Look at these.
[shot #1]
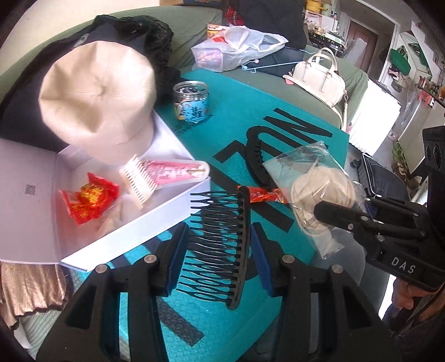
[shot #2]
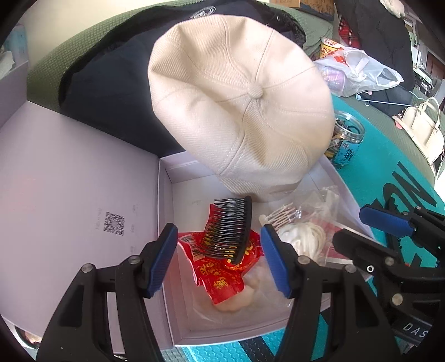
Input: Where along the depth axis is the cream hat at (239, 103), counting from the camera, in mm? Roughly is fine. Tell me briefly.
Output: I'd estimate 172 millimetres.
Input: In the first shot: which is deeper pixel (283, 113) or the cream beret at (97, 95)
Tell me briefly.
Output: Pixel (283, 113).
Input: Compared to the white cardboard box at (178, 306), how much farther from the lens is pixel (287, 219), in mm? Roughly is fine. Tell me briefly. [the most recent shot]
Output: Roughly 59 millimetres farther from the camera.
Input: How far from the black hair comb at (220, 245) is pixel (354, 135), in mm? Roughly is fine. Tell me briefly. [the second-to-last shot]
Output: Roughly 1357 millimetres.
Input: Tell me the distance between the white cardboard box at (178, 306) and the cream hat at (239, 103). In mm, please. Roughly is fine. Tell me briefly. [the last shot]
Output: Straight line: 224 millimetres.
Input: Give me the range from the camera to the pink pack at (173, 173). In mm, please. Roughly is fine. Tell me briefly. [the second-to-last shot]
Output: Estimated at 223 millimetres.
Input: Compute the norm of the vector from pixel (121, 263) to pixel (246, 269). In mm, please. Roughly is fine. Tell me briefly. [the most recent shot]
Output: They're about 127 millimetres apart.
